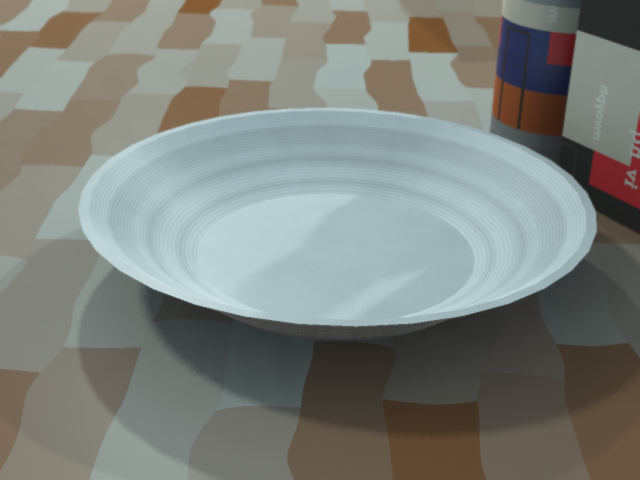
1. Checking: how far is the plate at [337, 219] from my camera right now (cm)? Just the number.
34.1
2. Checking: how far is the spot at pixel [523, 73] from my camera right now (cm)? Just the number.
38.2
3. Checking: how far is the spot at pixel [211, 295] from my camera right now (cm)? Just the number.
28.5
4. Checking: how far is the spot at pixel [624, 206] from my camera right now (cm)? Just the number.
34.7
5. Checking: how far is the spot at pixel [495, 342] from my camera right now (cm)? Just the number.
28.1
6. Checking: how far is the spot at pixel [407, 175] from my camera right now (cm)? Just the number.
36.1
